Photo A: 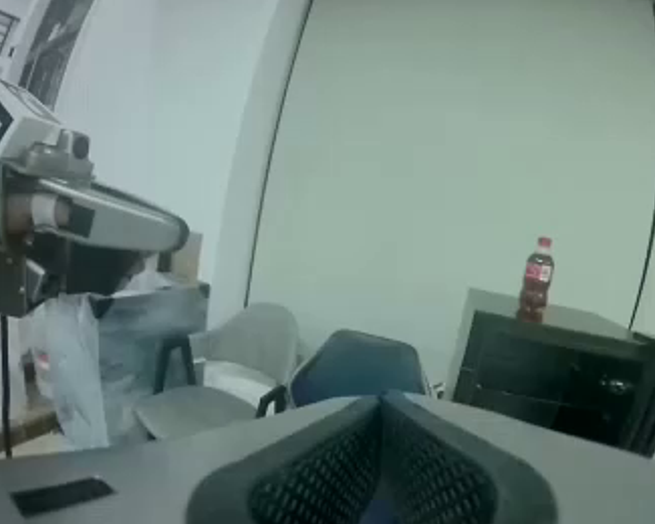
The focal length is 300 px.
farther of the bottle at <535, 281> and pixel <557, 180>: pixel <557, 180>
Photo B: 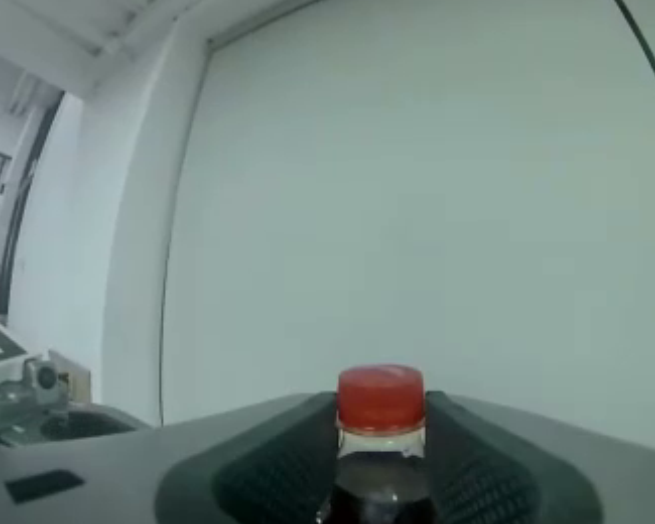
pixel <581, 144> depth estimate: 53.1 cm
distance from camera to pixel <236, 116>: 111.9 cm
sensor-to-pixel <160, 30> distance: 136.7 cm
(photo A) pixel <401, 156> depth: 115.5 cm
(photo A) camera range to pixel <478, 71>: 100.0 cm
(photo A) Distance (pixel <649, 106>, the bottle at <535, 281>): 110.4 cm
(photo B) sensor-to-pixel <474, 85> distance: 68.0 cm
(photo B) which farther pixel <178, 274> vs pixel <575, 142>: pixel <178, 274>
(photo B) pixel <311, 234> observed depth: 85.4 cm
